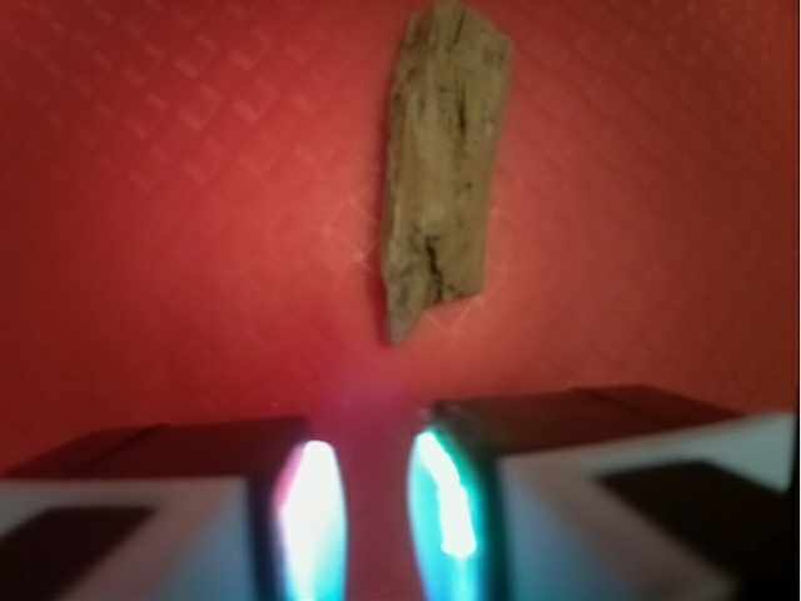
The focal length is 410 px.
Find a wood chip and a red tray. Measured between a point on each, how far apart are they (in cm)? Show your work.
Wood chip: at (442, 163), depth ~ 7.7 cm
Red tray: at (163, 213), depth ~ 8.1 cm
Gap in the image plane ~ 5.6 cm
Depth gap = 8.1 - 7.7 = 0.4 cm
Total distance = sqrt(gap in the image plane**2 + depth gap**2) = sqrt(5.6**2 + 0.4**2) = 5.6 cm
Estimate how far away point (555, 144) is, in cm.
8.6
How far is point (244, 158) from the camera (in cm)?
8.2
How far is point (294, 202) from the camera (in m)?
0.083
